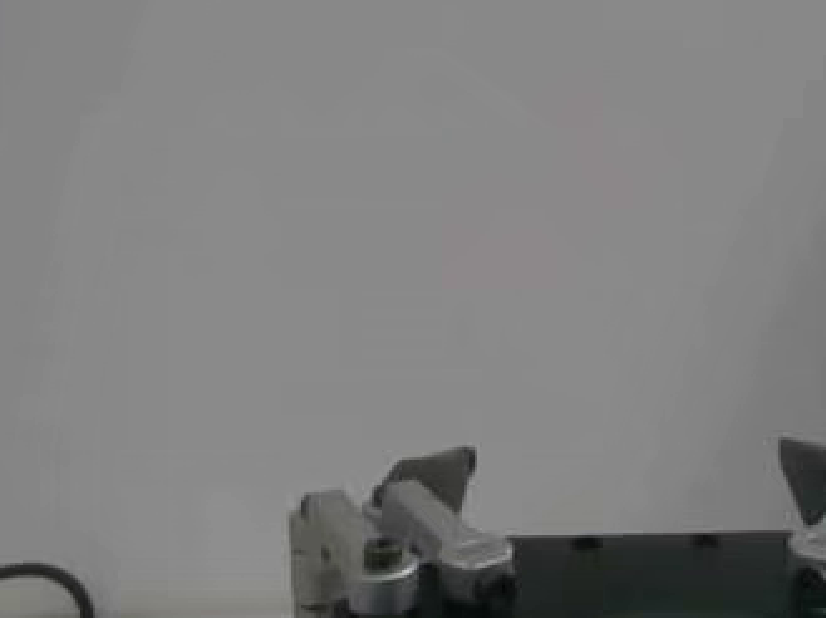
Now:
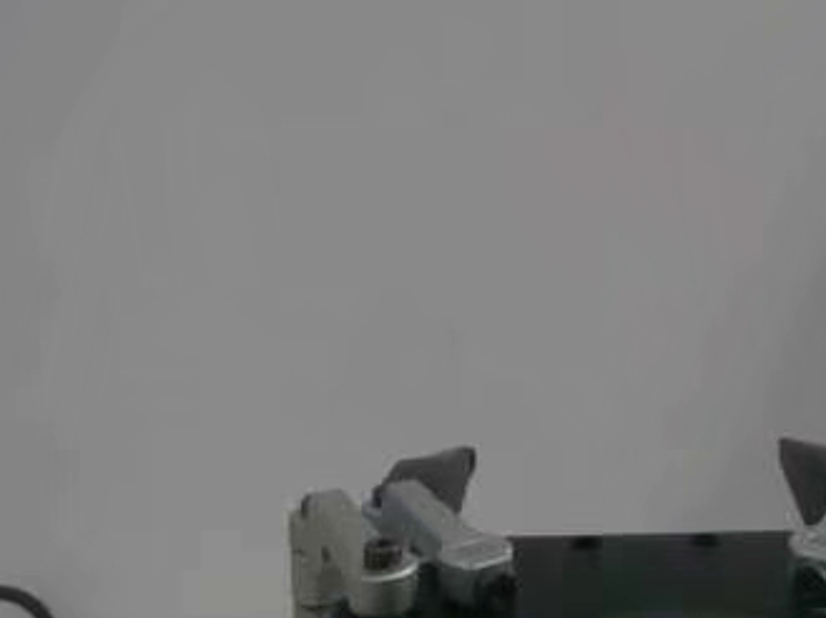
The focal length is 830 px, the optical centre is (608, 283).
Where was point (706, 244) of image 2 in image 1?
[697, 225]
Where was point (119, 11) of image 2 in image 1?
[123, 15]
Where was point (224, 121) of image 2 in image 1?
[228, 119]
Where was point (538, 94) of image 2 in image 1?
[530, 83]
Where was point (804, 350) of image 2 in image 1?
[795, 325]
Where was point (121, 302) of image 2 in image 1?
[136, 295]
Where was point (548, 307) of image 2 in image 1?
[545, 290]
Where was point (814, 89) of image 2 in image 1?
[801, 69]
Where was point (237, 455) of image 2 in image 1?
[251, 438]
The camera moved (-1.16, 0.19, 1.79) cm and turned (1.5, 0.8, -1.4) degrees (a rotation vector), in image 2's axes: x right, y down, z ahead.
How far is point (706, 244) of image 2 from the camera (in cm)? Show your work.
Same point in image 1: (697, 225)
Lens distortion: small
Without the rotation = (697, 225) rotated by (-1.5, -0.8, 1.4) degrees = (686, 249)
Shift in x = 686 - 706 = -20 px
Pixels from centre = 686 - 608 = 78 px
Depth = (focal length · move right - pixels from centre · move ahead) / shift = (830 · (-1.16) - 78 · 1.79) / (-20) = (-962.8 - 139.62) / (-20) = -1102.42 / (-20) = 55.1 cm
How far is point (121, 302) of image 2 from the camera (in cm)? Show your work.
Same point in image 1: (136, 295)
Lens distortion: small
Without the rotation = (136, 295) rotated by (-1.5, -0.8, 1.4) degrees = (120, 305)
Shift in y = 305 - 302 = 3 px, too small to triangulate
Depth ≈ 46.0 cm
